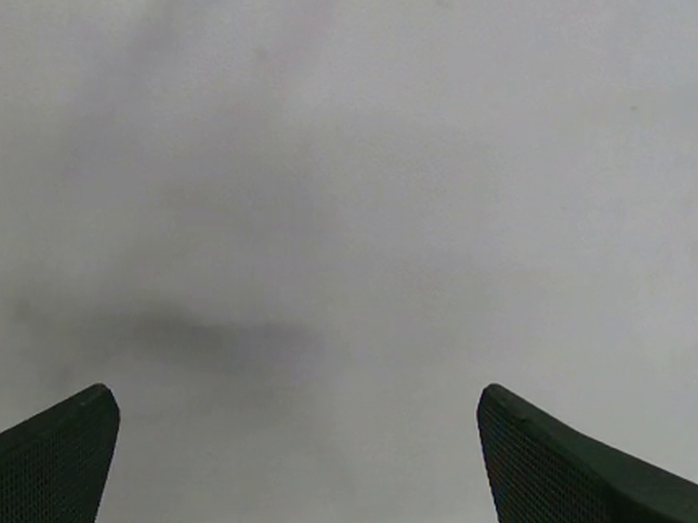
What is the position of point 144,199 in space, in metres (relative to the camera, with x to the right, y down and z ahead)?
(-0.058, -0.017, 0.181)

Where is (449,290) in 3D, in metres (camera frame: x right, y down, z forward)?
(0.033, 0.010, 0.212)

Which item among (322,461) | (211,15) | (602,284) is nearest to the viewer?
(211,15)

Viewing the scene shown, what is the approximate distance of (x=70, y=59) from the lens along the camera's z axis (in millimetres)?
172

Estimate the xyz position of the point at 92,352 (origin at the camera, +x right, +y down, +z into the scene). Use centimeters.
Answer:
(-7.5, 2.7, 18.1)

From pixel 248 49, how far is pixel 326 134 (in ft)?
0.107

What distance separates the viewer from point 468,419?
0.722 feet

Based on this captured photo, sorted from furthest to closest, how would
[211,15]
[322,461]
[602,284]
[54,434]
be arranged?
[602,284] → [322,461] → [211,15] → [54,434]

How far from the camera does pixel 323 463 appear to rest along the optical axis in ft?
0.675

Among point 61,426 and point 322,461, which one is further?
point 322,461

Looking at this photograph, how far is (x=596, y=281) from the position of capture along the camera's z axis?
22.9 centimetres

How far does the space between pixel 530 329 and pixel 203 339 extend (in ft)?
0.368

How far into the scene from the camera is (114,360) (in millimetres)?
183

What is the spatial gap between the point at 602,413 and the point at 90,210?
190 millimetres

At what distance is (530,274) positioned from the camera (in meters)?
0.221

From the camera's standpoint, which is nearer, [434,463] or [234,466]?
[234,466]

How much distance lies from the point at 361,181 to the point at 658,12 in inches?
4.65

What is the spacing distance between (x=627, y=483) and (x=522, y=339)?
0.139m

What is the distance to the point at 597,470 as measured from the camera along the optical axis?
0.091 metres

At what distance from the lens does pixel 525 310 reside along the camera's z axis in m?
0.222

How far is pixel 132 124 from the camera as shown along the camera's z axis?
17.8 cm

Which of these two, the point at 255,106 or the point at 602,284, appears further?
the point at 602,284

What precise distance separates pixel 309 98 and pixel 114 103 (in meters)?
0.055
